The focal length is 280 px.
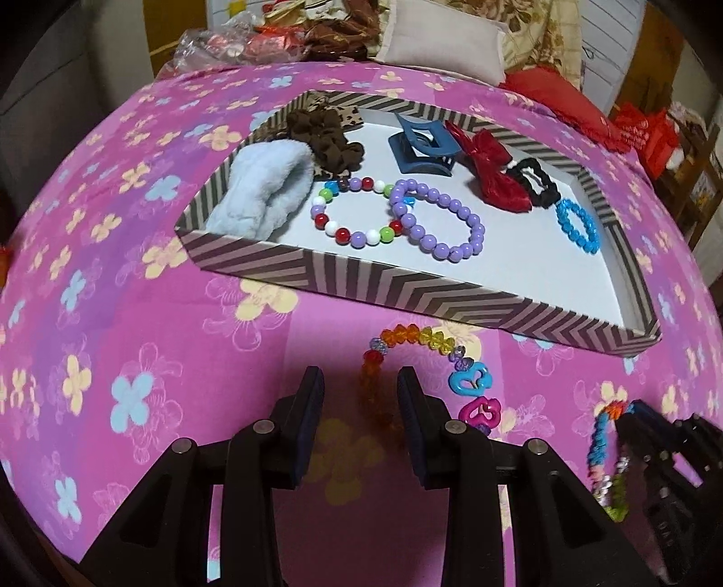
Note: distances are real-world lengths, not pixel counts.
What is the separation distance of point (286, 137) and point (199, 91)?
0.426m

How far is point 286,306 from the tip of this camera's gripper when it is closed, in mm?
54

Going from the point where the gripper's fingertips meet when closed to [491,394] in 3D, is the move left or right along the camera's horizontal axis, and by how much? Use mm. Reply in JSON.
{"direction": "right", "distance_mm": 68}

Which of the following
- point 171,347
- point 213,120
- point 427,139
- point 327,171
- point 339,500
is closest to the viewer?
point 339,500

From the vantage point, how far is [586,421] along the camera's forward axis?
119 mm

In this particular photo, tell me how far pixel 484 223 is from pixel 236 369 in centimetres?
19.1

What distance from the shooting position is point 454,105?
0.315 metres

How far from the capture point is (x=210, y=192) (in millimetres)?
142

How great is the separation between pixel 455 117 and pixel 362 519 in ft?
1.091

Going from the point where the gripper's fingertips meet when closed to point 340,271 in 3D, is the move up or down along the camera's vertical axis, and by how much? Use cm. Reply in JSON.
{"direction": "up", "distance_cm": 4.9}

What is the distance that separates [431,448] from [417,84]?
19.96 inches

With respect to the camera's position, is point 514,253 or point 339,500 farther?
point 514,253

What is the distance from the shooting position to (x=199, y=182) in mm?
198

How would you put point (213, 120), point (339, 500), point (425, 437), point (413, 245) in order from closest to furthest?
point (425, 437) < point (339, 500) < point (413, 245) < point (213, 120)

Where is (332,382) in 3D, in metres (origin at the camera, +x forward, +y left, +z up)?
(0.128, 0.014, -0.037)

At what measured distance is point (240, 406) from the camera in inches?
4.64

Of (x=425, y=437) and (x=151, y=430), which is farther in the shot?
(x=151, y=430)

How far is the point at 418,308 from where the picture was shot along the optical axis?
140 mm

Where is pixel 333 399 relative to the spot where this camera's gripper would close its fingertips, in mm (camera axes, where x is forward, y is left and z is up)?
(-7, 13, -10)

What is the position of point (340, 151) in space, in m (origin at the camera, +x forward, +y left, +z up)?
(0.196, 0.017, 0.120)

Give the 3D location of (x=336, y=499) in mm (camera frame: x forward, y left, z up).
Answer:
(100, 11, -87)

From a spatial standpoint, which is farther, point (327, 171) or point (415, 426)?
point (327, 171)

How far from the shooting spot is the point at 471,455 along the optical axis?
0.204 feet

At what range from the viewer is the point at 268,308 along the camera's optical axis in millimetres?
145

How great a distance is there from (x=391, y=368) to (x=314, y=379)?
4.1 cm

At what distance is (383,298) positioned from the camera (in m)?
0.137

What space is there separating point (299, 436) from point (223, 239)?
0.313ft
